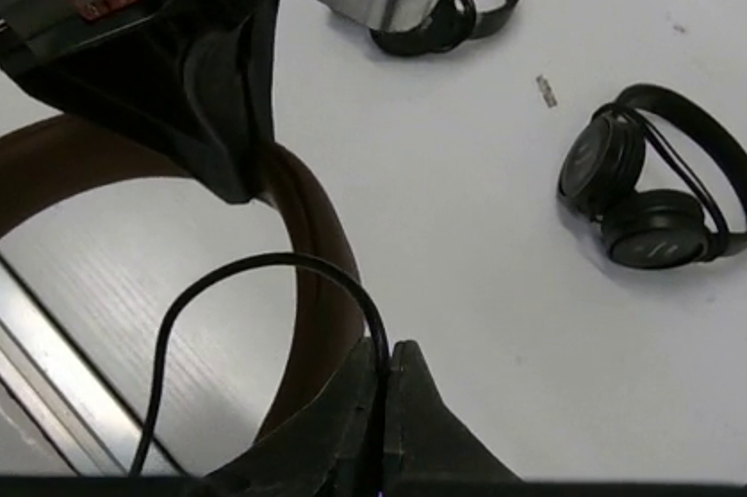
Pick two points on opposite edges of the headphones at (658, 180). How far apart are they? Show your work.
Real size ≈ 13.1 cm
Edge pixels: (599, 109), (719, 255)
Size in the image = √((719 - 599)² + (255 - 109)²) = 189 px
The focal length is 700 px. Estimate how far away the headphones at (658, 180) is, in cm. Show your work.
Depth = focal length × real size / size in the image = 700 × 13.1 / 189 = 48.5 cm
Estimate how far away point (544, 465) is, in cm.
42.9
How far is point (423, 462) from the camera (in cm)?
8.2
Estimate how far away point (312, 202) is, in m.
0.20
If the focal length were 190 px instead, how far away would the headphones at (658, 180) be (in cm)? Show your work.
Depth = focal length × real size / size in the image = 190 × 13.1 / 189 = 13.2 cm
